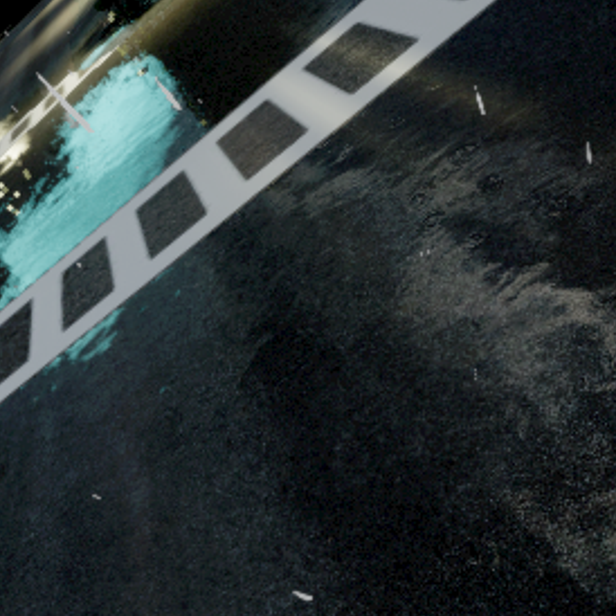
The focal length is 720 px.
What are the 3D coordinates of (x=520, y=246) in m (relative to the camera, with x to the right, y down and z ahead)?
(1.28, -0.34, 4.96)

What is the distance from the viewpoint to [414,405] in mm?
4398

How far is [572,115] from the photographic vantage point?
5.71 metres

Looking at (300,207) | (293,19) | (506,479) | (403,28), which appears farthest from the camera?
(293,19)

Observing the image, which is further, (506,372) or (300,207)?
(300,207)

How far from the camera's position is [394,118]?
7332mm

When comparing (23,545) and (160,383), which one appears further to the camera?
(160,383)

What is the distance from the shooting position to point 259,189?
798cm

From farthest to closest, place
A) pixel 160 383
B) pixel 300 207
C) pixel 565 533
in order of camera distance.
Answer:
pixel 300 207 → pixel 160 383 → pixel 565 533

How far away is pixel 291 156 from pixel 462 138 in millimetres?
2280

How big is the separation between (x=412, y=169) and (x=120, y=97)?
11.1m

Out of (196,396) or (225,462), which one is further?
(196,396)

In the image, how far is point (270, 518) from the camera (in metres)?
4.32

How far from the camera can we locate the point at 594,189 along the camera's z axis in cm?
498

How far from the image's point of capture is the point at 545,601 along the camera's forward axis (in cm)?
314

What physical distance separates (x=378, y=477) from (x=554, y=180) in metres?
2.40

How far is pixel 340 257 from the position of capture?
19.9ft

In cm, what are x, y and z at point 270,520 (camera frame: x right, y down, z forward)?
(-24, 131, 430)

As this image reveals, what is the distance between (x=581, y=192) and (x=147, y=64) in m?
13.5

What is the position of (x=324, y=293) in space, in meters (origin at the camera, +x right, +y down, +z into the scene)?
(0.09, -0.08, 5.81)

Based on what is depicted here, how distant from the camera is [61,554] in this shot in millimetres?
5176

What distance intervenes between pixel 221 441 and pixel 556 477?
2.37 metres

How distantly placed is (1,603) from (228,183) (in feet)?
17.5
